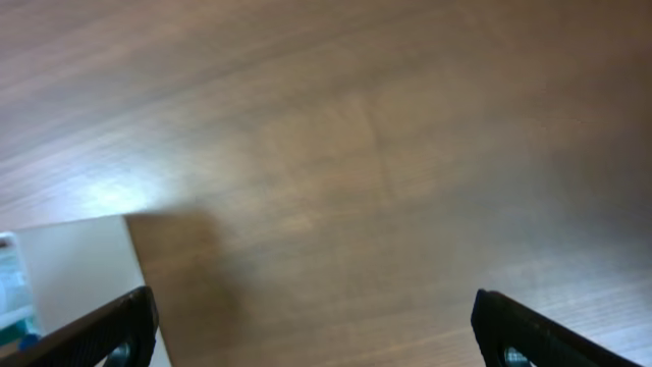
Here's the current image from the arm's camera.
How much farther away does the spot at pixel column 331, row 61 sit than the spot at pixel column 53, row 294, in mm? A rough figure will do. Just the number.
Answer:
70
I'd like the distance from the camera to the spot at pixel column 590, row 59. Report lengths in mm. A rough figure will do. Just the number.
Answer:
264
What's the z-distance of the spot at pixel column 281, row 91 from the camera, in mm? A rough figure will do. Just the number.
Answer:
292
